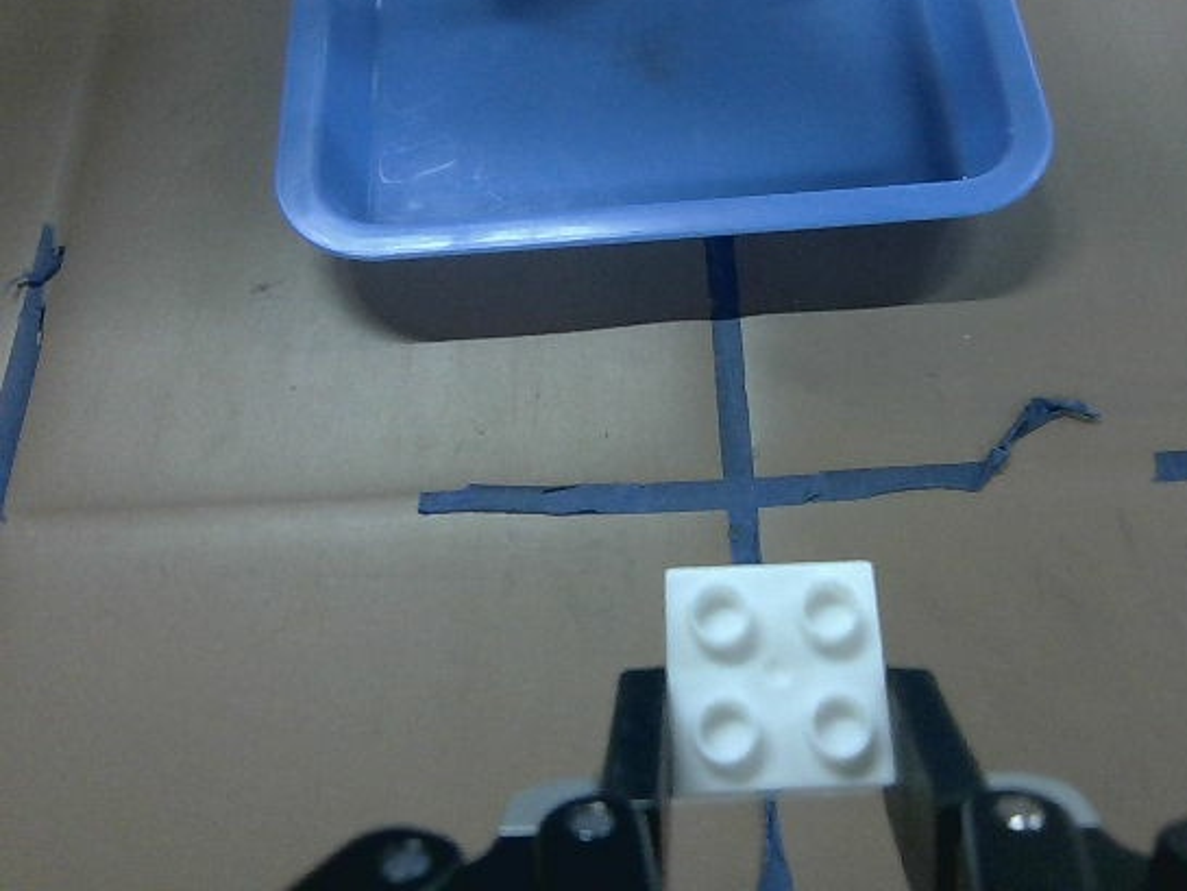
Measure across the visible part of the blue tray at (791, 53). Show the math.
True size ≈ 26.3 cm
Opposite edges: (288, 52), (1029, 52)
Size in the image = 1029 - 288 = 741 px
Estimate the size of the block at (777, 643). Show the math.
True size ≈ 3.1 cm
Opposite edges: (775, 564), (783, 789)
Size in the image = sqrt((783 - 775)^2 + (789 - 564)^2) = 225 px
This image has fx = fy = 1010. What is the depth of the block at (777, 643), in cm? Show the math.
Distance = focal length * true size / size in the image = 1010 * 3.1 / 225 = 13.9 cm
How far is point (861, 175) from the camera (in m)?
0.374
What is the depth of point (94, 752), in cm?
29.0
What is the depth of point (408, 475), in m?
0.325
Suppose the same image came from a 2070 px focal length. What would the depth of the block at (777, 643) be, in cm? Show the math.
Distance = focal length * true size / size in the image = 2070 * 3.1 / 225 = 28.5 cm
